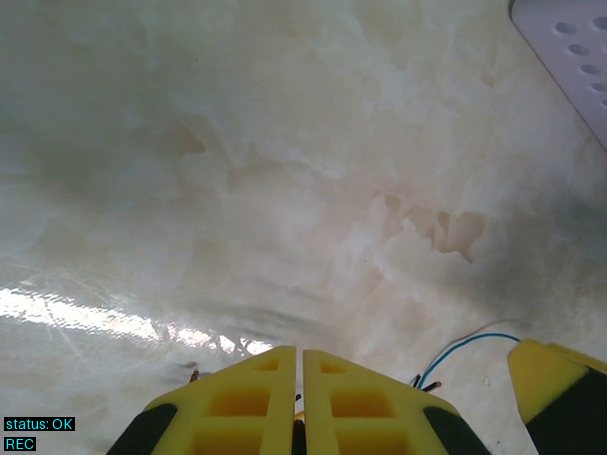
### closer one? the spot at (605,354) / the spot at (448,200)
the spot at (448,200)

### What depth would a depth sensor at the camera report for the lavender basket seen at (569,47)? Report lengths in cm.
16.5 cm

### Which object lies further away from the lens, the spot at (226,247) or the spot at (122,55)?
the spot at (226,247)

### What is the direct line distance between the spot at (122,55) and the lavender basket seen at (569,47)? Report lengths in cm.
18.4 cm

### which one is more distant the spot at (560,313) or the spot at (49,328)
the spot at (560,313)

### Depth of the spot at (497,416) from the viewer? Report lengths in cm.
28.3 cm

